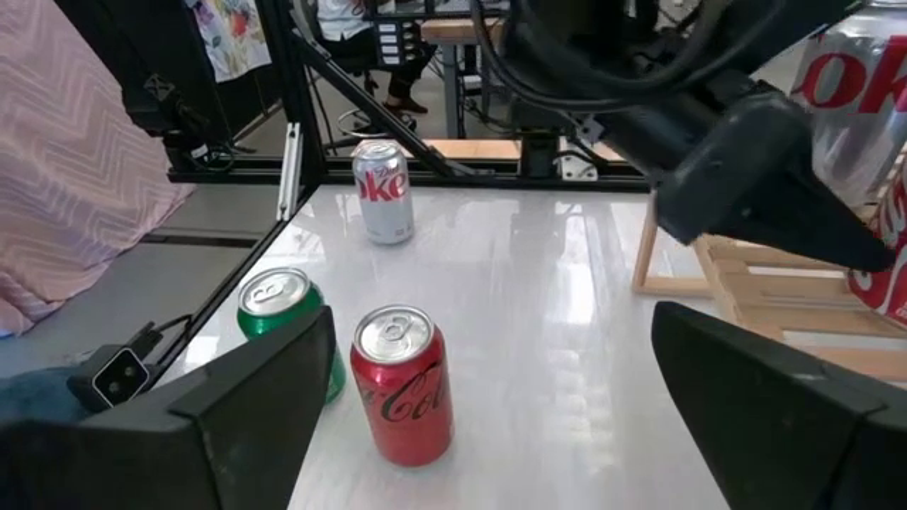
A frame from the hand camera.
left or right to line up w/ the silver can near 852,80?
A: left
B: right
B: right
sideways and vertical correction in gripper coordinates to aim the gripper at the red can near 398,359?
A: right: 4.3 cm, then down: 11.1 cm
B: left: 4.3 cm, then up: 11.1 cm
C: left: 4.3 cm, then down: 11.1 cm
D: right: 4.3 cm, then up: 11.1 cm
C: left: 4.3 cm, then down: 11.1 cm
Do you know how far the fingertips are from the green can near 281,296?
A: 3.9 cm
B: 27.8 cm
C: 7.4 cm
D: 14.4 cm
B: 27.8 cm
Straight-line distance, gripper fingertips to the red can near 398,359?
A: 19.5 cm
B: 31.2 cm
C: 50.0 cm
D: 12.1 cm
A: 19.5 cm
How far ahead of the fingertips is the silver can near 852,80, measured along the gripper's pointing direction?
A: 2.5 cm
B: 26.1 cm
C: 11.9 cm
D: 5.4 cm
C: 11.9 cm
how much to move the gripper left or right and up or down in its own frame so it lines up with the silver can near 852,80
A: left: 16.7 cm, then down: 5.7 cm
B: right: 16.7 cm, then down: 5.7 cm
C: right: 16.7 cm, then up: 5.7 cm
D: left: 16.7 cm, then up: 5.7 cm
C: right: 16.7 cm, then up: 5.7 cm
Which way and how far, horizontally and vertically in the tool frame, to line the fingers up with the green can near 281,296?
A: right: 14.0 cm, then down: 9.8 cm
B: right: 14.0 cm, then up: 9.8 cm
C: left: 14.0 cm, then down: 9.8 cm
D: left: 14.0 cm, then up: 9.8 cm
C: left: 14.0 cm, then down: 9.8 cm
